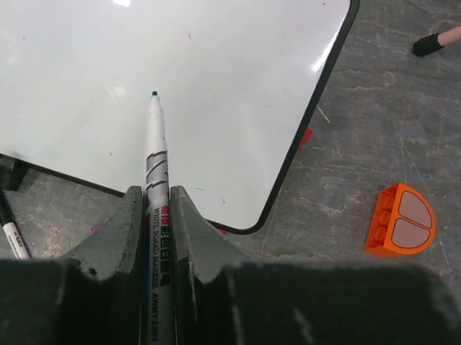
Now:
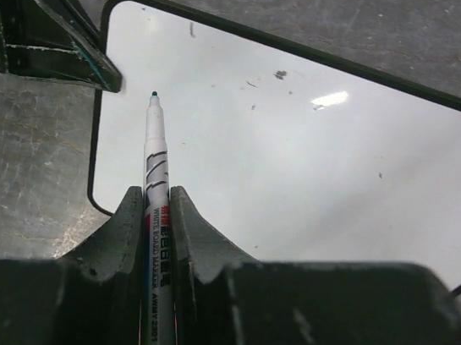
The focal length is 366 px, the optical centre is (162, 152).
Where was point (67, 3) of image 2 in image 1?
out of view
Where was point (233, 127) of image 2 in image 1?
[64, 16]
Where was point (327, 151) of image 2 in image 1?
[145, 22]
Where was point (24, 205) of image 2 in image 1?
out of view
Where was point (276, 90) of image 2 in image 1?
out of view
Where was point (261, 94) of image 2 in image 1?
out of view
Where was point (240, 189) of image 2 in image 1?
[86, 91]
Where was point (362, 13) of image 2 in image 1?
out of view
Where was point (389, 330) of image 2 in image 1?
on the gripper
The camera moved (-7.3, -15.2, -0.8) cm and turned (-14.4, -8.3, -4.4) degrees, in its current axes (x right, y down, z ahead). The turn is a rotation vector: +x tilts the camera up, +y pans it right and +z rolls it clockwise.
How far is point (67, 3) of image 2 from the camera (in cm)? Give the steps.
In image 1: out of view, so can't triangulate
Depth: about 23.8 cm
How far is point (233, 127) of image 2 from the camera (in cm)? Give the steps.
In image 1: (64, 16)
Lens distortion: small
With the camera's turn undone = (64, 16) rotated by (14.4, 8.3, 4.4) degrees = (125, -103)
Shift in y = -103 - 127 = -230 px
Pixels from centre = -103 - 152 = -255 px
Depth = (focal length * move down - pixels from centre * move ahead) / shift = (366 * (-15.2) - (-255) * (-0.8)) / (-230) = (-5563.2 - 204) / (-230) = -5767.2 / (-230) = 25.1 cm
